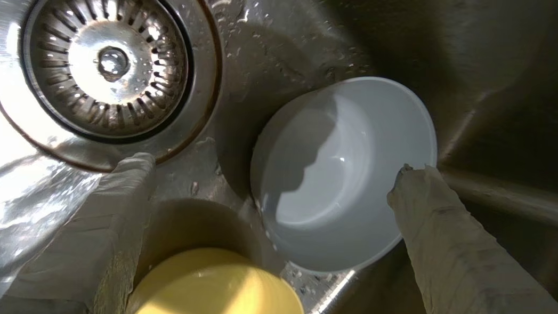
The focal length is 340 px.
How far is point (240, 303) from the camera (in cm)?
24.0
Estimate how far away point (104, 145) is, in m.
0.196
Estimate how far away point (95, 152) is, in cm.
19.5
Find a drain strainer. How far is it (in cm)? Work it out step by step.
Pixel: (106, 66)
Endpoints: (26, 69), (188, 69)
Span in pixels = 188 - 26 = 162 px
Physical span ≈ 8.4 cm
Depth = focal length · physical span / span in pixels = 340 · 8.4 / 162 = 17.6 cm
